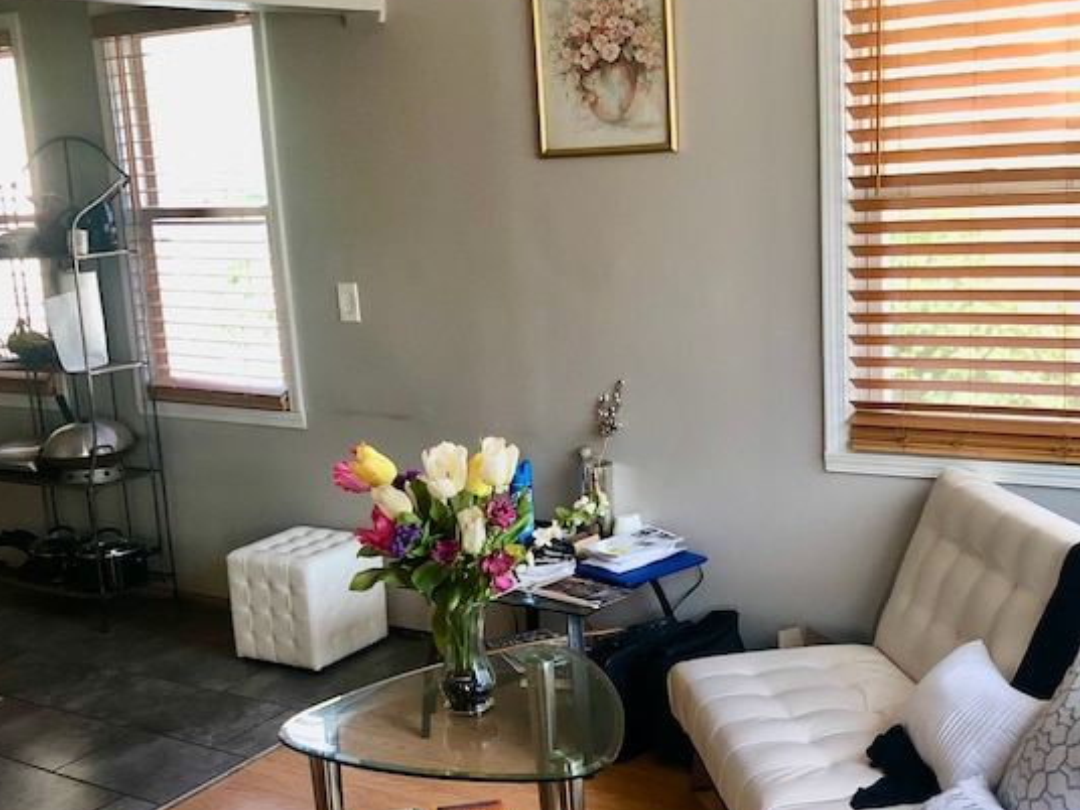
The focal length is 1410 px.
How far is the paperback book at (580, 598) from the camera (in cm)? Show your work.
Edge pixels: (540, 587), (617, 602)
Real size ≈ 20.6 cm
Apparent size = √((617 − 540)² + (602 − 587)²) = 78 px
Depth = focal length × real size / apparent size = 1410 × 20.6 / 78 = 372.4 cm
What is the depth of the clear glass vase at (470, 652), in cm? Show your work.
Edge pixels: (468, 603), (468, 716)
Real size ≈ 22.6 cm
Apparent size = 716 − 603 = 113 px
Depth = focal length × real size / apparent size = 1410 × 22.6 / 113 = 282.0 cm
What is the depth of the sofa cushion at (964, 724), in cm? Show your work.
Edge pixels: (939, 790), (1032, 697)
Real size ≈ 24.4 cm
Apparent size = √((1032 − 939)² + (790 − 697)²) = 132 px
Depth = focal length × real size / apparent size = 1410 × 24.4 / 132 = 260.6 cm
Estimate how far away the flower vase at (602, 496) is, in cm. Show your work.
Edge pixels: (601, 459), (602, 535)
Real size ≈ 22.1 cm
Apparent size = √((602 − 601)² + (535 − 459)²) = 76 px
Depth = focal length × real size / apparent size = 1410 × 22.1 / 76 = 410.0 cm
